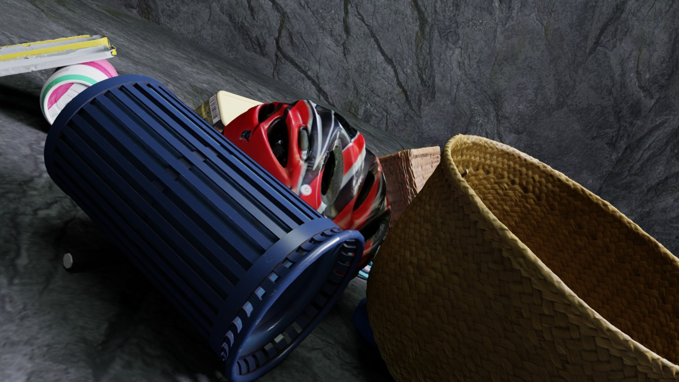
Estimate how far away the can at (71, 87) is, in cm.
67.5
